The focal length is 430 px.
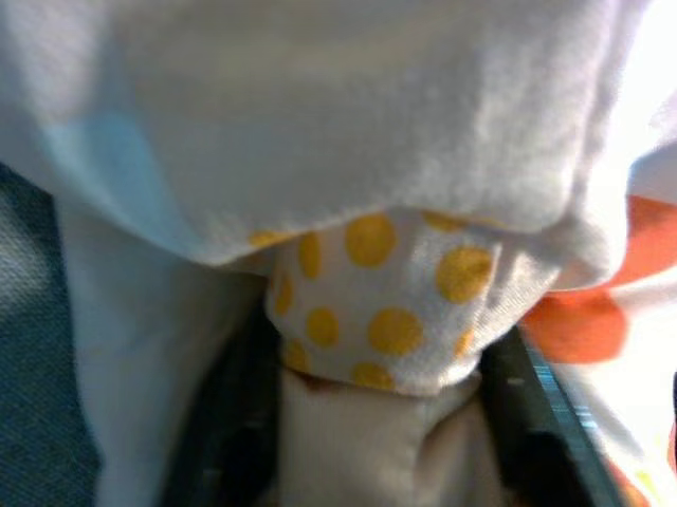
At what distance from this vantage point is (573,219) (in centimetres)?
5.6

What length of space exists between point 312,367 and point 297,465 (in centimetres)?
1.5

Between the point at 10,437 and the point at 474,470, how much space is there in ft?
0.279

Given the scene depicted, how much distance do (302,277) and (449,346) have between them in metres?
0.024

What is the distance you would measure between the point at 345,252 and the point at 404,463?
1.30 inches

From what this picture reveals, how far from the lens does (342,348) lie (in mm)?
65

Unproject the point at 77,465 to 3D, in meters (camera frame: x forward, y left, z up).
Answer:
(0.083, 0.053, -0.041)

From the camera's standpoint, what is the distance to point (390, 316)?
61 millimetres

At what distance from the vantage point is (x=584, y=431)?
0.064 metres

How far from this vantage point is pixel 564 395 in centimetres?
6.8

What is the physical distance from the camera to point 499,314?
0.063m

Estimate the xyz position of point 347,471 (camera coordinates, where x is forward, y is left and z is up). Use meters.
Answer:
(0.064, 0.000, -0.032)

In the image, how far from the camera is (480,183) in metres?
0.054

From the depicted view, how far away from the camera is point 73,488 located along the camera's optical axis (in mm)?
83

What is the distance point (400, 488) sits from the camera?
64 millimetres

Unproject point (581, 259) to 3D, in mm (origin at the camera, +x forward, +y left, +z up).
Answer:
(61, -33, -1)

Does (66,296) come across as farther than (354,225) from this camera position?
Yes

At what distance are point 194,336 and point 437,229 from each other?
0.050 meters

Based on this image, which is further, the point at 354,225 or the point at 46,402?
the point at 46,402
